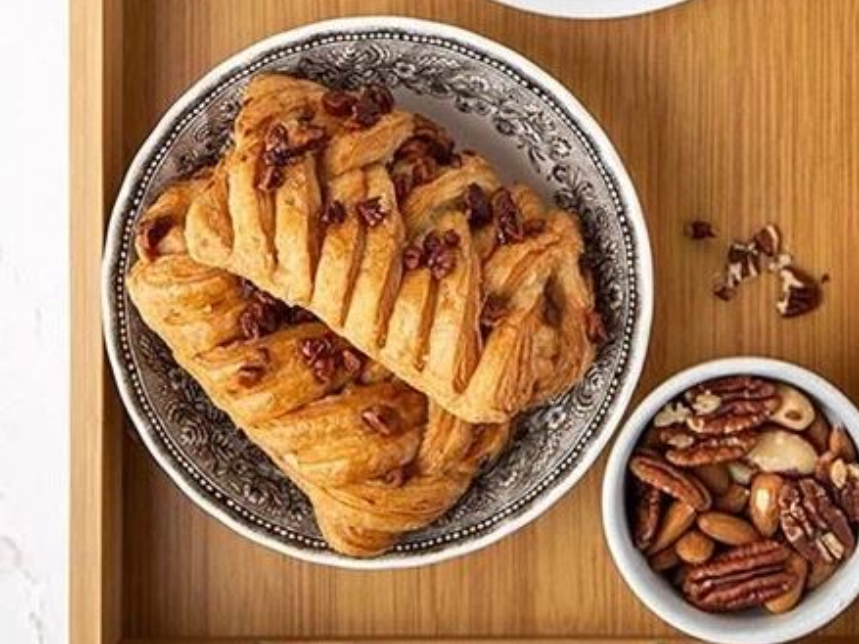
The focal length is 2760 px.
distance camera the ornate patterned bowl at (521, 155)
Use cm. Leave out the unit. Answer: 84.9
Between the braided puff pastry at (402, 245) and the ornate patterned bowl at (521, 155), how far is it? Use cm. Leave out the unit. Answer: 6.2
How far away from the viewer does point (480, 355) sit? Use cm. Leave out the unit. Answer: 80.0
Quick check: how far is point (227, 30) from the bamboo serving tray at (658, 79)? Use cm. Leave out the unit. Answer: 13.4
